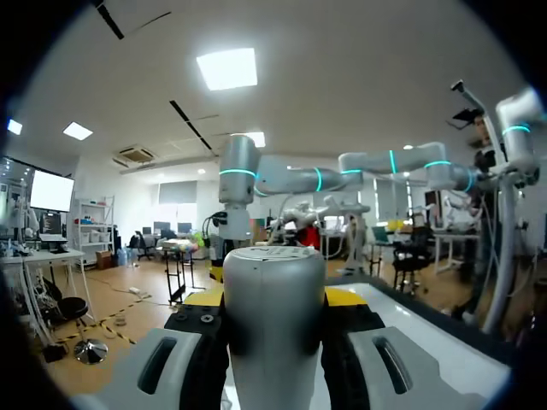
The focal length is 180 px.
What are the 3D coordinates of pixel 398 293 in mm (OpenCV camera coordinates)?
(422, 287, 481)

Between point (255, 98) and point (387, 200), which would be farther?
point (387, 200)

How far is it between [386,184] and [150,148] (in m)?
5.982

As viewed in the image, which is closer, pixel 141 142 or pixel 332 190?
pixel 332 190

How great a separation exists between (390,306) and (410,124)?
331.3 cm

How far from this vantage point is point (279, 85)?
1.818 metres

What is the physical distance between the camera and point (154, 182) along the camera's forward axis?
4738 mm

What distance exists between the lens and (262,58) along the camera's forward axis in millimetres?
1352

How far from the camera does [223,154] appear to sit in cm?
45.6

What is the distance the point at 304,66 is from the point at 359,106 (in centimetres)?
111.6

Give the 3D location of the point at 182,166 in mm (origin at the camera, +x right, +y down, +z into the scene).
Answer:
(-2446, -1141, 4089)

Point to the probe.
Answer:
(274, 330)

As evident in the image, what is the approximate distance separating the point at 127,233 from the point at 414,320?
231.27 inches

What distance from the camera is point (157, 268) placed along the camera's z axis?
3.429 meters

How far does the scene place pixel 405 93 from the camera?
5.209ft

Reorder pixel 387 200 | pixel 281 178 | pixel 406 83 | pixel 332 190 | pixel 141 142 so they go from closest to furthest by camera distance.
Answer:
pixel 281 178 → pixel 332 190 → pixel 406 83 → pixel 141 142 → pixel 387 200

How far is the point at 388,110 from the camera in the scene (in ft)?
6.812

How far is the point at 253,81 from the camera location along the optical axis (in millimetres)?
1654
